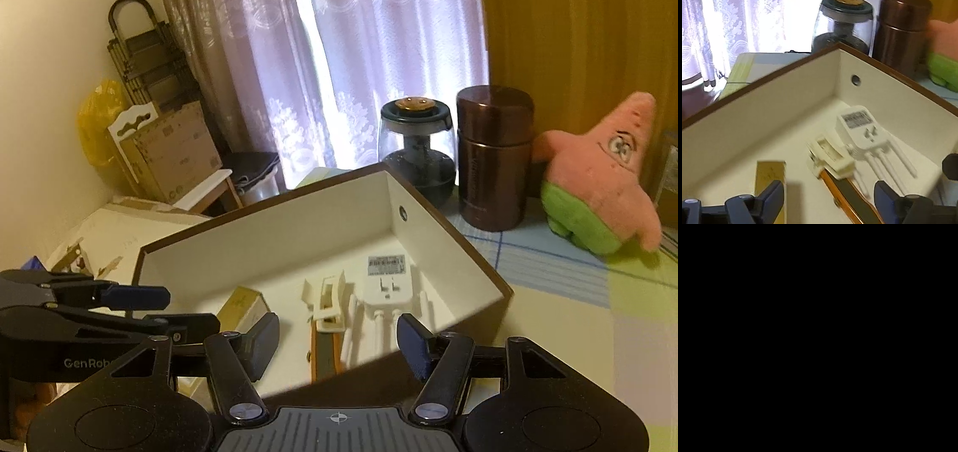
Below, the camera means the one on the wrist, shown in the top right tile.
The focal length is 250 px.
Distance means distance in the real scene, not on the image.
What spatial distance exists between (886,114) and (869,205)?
166 mm

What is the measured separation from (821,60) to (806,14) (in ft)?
3.630

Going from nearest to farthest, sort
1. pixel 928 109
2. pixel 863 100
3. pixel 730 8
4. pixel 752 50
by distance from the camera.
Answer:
1. pixel 928 109
2. pixel 863 100
3. pixel 730 8
4. pixel 752 50

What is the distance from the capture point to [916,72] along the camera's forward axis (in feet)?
1.847

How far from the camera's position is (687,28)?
1.362 metres

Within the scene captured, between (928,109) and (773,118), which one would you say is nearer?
(928,109)

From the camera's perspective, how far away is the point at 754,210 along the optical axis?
98mm

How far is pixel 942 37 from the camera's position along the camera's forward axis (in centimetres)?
47.5

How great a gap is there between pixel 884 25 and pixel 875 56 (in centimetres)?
7.6

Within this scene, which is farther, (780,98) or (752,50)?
(752,50)

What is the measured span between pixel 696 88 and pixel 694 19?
54.2 cm

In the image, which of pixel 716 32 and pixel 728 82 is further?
pixel 716 32

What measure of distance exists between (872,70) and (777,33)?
119.2 cm

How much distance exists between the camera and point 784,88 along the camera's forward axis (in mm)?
358

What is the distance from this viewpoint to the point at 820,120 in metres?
0.429

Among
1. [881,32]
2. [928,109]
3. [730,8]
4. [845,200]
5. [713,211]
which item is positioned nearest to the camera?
[713,211]

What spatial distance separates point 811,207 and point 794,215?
0.025 metres

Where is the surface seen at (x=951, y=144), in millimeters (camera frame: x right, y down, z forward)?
(195, 46, 328)

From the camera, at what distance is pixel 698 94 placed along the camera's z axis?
1.610 metres

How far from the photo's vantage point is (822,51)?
1.261 feet

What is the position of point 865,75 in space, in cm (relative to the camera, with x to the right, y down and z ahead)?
(7.4, -6.1, 39.7)

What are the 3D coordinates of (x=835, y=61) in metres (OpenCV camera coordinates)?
(0.026, -0.087, 0.414)

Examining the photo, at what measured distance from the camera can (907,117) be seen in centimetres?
37.1
